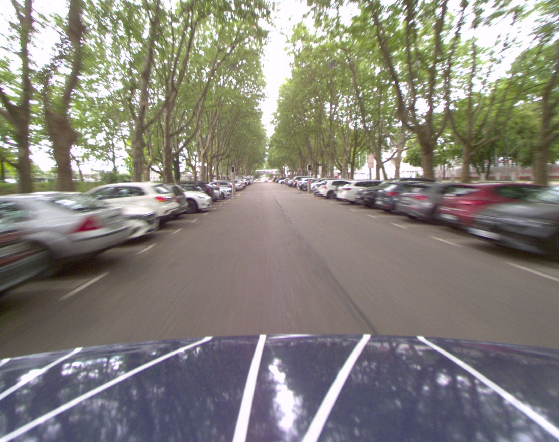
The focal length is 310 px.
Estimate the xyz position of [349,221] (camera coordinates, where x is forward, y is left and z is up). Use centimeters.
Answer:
(1211, -267, 5)

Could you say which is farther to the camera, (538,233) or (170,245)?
(170,245)

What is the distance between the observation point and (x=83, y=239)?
5.05 metres

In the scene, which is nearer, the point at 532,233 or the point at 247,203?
the point at 532,233

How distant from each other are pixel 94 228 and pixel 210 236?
4.21 m

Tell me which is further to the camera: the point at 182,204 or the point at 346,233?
the point at 182,204

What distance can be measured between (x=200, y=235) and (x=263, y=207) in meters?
8.24

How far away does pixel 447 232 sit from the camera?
31.6 feet

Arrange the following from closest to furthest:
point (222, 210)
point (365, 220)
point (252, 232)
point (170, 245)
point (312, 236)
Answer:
1. point (170, 245)
2. point (312, 236)
3. point (252, 232)
4. point (365, 220)
5. point (222, 210)

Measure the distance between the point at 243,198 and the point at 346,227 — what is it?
16301 millimetres

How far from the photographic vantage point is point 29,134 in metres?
17.9

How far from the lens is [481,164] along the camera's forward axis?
179 feet

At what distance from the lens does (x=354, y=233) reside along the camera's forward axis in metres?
9.49

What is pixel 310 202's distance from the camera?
67.9 ft

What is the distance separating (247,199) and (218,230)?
47.5 feet

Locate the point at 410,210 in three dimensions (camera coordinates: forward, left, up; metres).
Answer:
(10.52, -4.34, 0.40)

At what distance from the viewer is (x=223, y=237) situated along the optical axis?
910cm

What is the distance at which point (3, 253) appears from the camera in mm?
3659

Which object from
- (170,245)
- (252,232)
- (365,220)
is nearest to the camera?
(170,245)

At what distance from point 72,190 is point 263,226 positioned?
25.8ft

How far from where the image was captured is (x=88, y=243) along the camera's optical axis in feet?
16.7

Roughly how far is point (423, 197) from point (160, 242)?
8.33 meters

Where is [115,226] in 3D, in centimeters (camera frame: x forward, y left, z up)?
(586, 318, -9)
